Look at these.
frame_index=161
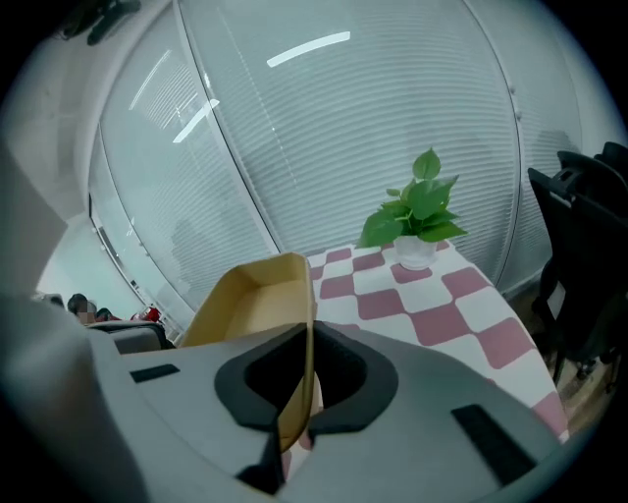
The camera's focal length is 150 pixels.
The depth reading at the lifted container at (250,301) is 16.7cm.
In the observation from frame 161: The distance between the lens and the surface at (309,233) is 53.5cm.
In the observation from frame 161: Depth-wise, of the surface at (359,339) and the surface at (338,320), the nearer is the surface at (359,339).
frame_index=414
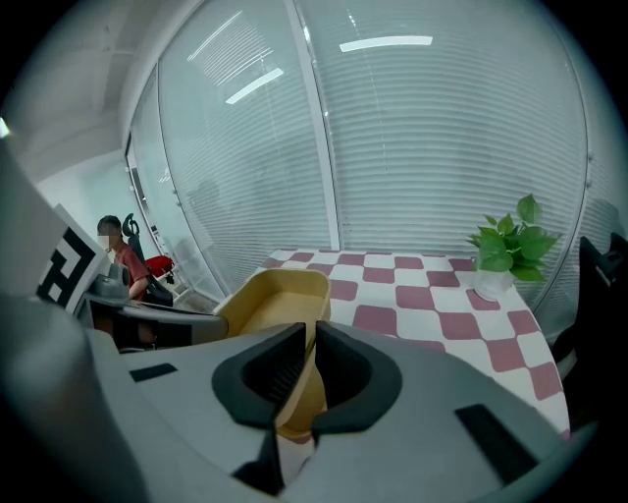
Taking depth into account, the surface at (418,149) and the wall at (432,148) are 4.0cm apart.
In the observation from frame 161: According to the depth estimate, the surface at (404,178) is 38.7cm from the camera.
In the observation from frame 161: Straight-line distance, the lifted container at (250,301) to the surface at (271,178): 42.0cm.
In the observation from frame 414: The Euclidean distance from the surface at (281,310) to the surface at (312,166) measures 44.2cm.
